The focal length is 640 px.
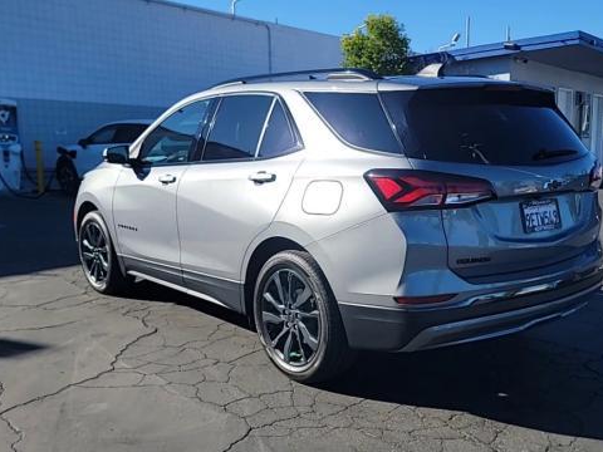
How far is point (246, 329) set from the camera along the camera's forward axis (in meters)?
4.99

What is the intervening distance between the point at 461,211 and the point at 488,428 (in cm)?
116

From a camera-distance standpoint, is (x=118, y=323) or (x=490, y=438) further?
(x=118, y=323)

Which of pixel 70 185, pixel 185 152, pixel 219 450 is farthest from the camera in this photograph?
pixel 70 185

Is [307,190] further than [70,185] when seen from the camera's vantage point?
No

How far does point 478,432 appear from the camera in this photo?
10.8 feet

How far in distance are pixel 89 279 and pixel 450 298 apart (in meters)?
4.08

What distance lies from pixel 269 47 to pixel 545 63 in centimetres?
898

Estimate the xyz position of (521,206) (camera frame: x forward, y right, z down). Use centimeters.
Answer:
(343, 120, -11)

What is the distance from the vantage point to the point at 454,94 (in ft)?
11.8

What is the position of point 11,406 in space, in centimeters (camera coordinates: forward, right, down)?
(370, -162, 101)

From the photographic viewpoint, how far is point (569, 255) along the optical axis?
370 cm

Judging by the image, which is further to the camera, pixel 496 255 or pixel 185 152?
pixel 185 152

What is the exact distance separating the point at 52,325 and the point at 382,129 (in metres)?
3.21

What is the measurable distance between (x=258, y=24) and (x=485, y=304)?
64.3 feet

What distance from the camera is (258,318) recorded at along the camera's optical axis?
4124mm

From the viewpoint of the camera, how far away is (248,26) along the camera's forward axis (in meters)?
21.1

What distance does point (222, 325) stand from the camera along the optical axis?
5102 mm

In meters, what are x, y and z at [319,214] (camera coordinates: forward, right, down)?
(3.55, 0.10, -0.07)

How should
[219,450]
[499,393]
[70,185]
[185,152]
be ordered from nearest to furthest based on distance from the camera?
1. [219,450]
2. [499,393]
3. [185,152]
4. [70,185]

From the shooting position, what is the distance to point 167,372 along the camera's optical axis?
13.7 feet

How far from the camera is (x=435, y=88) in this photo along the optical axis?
11.7 feet

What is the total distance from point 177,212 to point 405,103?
6.71 ft
